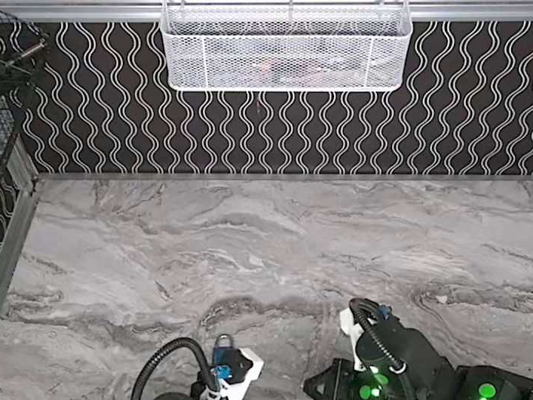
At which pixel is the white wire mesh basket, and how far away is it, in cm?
(249, 34), 60.5 cm
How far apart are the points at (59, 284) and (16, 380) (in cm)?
19.4
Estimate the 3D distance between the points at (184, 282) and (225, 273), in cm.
7.8
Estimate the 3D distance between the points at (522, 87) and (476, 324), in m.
0.469
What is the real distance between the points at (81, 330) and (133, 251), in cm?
18.7
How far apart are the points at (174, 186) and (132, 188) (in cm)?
8.9
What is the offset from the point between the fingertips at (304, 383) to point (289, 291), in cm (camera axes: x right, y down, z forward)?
-0.9, -9.2, 30.1
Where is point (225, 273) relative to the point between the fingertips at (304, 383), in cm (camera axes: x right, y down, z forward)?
-13.0, -12.4, 32.3
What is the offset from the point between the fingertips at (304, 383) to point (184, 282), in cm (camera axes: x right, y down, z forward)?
-20.5, -10.8, 30.7
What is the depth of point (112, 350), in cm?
97.0
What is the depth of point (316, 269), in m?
1.075
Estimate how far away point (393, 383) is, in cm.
55.8
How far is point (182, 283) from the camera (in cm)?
105.3
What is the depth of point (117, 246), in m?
1.109
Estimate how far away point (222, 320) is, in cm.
100.8
